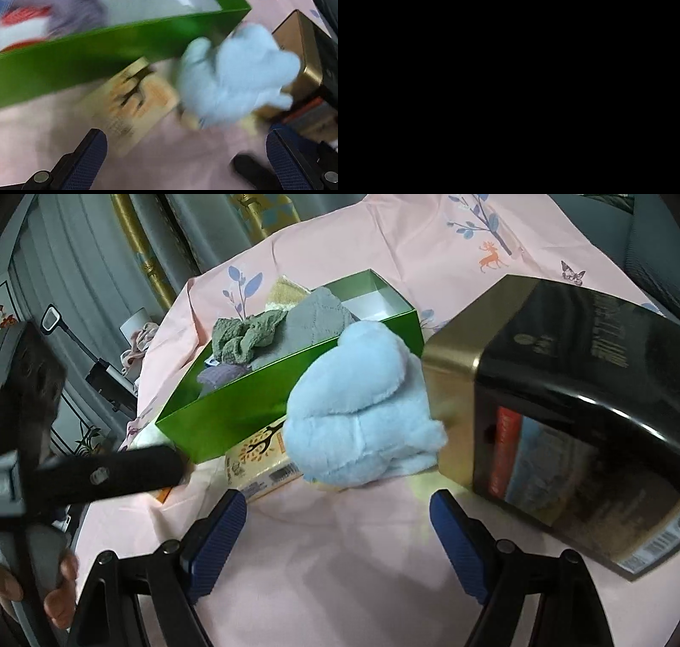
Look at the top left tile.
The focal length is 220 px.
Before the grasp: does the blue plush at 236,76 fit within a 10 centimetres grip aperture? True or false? true
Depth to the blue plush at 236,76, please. It's 15.7 centimetres away.
